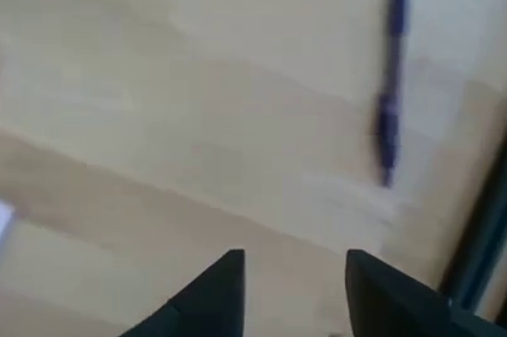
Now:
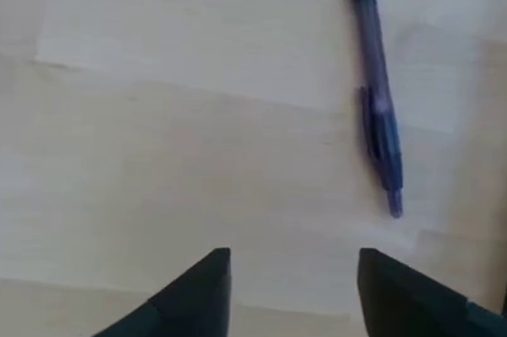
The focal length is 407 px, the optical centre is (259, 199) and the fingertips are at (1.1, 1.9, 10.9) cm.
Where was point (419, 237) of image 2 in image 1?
[401, 208]
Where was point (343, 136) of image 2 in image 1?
[358, 124]
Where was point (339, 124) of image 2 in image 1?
[358, 115]
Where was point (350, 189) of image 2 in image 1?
[355, 163]
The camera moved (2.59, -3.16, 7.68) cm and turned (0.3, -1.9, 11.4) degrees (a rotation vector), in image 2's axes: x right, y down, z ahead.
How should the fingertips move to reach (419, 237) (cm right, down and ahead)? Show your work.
Same point in image 1: (401, 208)
Lens distortion: small
With the camera's turn undone = (401, 208) rotated by (-0.3, 1.9, -11.4) degrees = (415, 180)
Disparity in y = 180 - 237 = -57 px
Pixels from centre = 180 - 199 = -19 px
Depth = (focal length * move down - pixels from centre * move ahead) / disparity = (407 * (-3.16) - (-19) * 7.68) / (-57) = (-1286.12 - (-145.92)) / (-57) = -1140.2 / (-57) = 20.0 cm
Right of the camera = (x - centre x) * depth / focal length = (419 - 259) * 20.0 / 407 = 7.9 cm
Down from the camera = (y - centre y) * depth / focal length = (237 - 199) * 20.0 / 407 = 1.9 cm
From the fingertips = (right, down, depth) - fingertips = (7.9, 1.9, 20.0) - (1.1, 1.9, 10.9) = (6.8, 0.0, 9.1) cm
Would the fingertips close on that exact spot? no
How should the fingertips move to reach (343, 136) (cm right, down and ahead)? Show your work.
Same point in image 1: (358, 124)
Lens distortion: small
With the camera's turn undone = (358, 124) rotated by (-0.3, 1.9, -11.4) degrees = (355, 106)
Disparity in y = 106 - 136 = -30 px
Pixels from centre = 106 - 199 = -93 px
Depth = (focal length * move down - pixels from centre * move ahead) / disparity = (407 * (-3.16) - (-93) * 7.68) / (-30) = (-1286.12 - (-714.24)) / (-30) = -571.88 / (-30) = 19.1 cm
Right of the camera = (x - centre x) * depth / focal length = (343 - 259) * 19.1 / 407 = 3.9 cm
Down from the camera = (y - centre y) * depth / focal length = (136 - 199) * 19.1 / 407 = -3.0 cm
From the fingertips = (right, down, depth) - fingertips = (3.9, -3.0, 19.1) - (1.1, 1.9, 10.9) = (2.8, -4.9, 8.2) cm
Would the fingertips close on that exact spot? no
